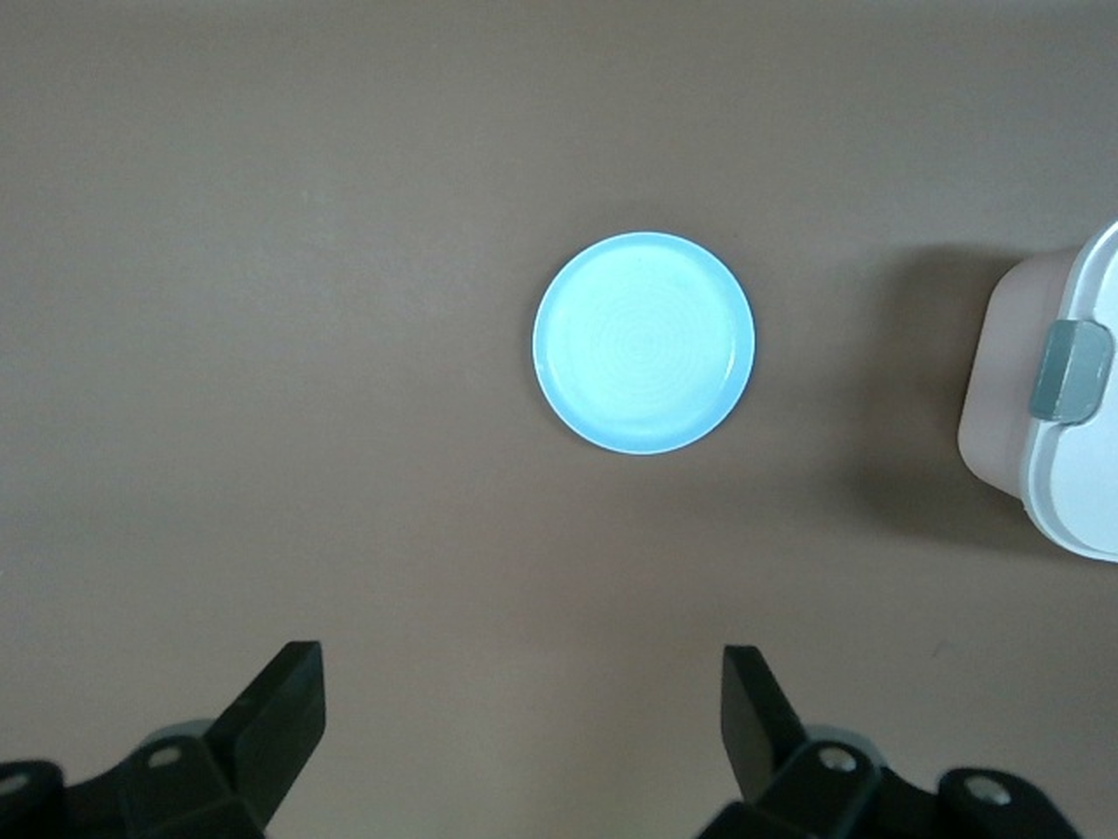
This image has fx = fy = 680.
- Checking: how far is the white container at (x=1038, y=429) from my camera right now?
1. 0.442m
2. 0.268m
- 1
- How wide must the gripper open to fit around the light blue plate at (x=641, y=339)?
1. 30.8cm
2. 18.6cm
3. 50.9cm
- 2
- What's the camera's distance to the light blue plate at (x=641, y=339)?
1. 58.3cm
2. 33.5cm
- 1
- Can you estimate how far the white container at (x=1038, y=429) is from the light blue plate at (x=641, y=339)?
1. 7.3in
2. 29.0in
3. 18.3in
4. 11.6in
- 4
